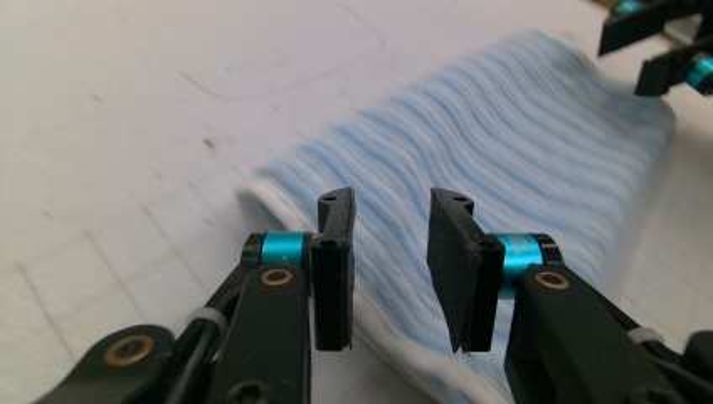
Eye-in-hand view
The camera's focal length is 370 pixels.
[request] Need to know the nearer one: the point at [236, 260] or the towel seen at [505, 159]. Use a full sentence.
[reply] From the camera's viewpoint, the closer of the point at [236, 260] and the towel seen at [505, 159] is the point at [236, 260].
[request] Quick check: how far is the towel seen at [505, 159] from the point at [691, 157]? Measure in m. Use a full sentence.
[reply] The point at [691, 157] lies at a distance from the towel seen at [505, 159] of about 0.181 m.
[request] I want to know how far the point at [705, 244] is from the point at [88, 58]. Measure in m. Use a full sentence.
[reply] As the crow flies, the point at [705, 244] to the point at [88, 58] is 0.354 m.
[request] Which is farther out, the point at [291, 162] or the point at [705, 244]? Use a full sentence.
[reply] Comparing the point at [291, 162] with the point at [705, 244], the object at greater depth is the point at [705, 244].
[request] What's the straight distance from the point at [291, 162] over to the point at [439, 377]? Measure in m. Use a full sentence.
[reply] distance from the point at [291, 162] to the point at [439, 377] is roughly 0.106 m
[request] dist the point at [229, 288] to the point at [236, 260]? Measure in m. Use a full sentence.
[reply] The segment joining the point at [229, 288] and the point at [236, 260] has a length of 0.066 m.
[request] Say the depth of the point at [229, 288]. Measure in m. Use a full sentence.
[reply] The point at [229, 288] is at a depth of 0.073 m.
